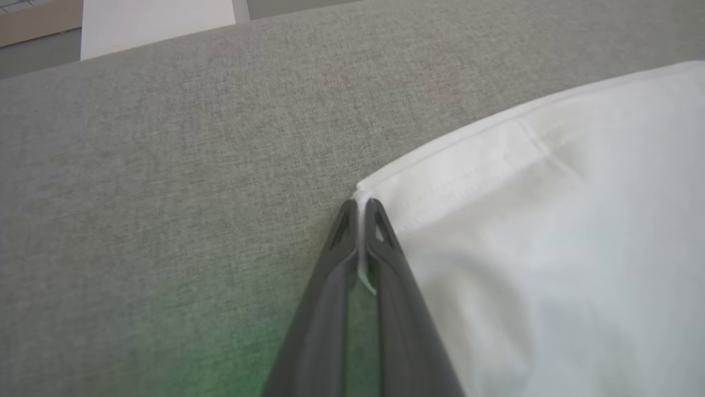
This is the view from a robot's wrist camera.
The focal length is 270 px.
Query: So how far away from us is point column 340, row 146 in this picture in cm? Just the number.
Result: 11.3
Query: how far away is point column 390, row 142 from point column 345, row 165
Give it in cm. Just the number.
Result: 2.2
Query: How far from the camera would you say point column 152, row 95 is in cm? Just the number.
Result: 11.6
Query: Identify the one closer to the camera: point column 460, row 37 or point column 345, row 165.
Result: point column 345, row 165
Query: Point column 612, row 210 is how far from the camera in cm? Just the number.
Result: 11.2
